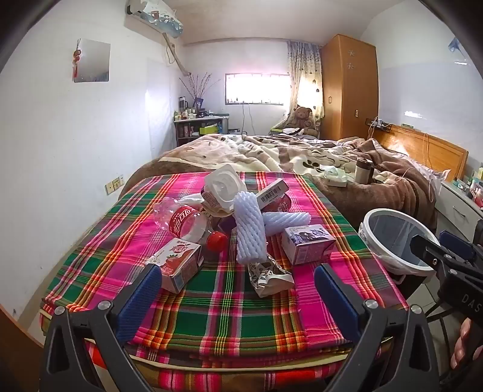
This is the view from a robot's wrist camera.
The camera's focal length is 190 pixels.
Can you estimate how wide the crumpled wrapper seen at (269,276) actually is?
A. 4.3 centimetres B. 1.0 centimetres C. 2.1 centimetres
A

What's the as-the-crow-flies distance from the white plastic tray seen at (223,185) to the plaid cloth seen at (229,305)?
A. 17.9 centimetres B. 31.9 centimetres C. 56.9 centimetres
A

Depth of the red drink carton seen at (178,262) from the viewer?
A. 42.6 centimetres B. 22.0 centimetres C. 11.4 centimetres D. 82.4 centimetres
B

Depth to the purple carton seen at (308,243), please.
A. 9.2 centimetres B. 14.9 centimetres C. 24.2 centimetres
C

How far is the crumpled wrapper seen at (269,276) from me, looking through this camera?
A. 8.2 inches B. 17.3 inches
A

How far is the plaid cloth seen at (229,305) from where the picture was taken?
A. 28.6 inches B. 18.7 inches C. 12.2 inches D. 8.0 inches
D

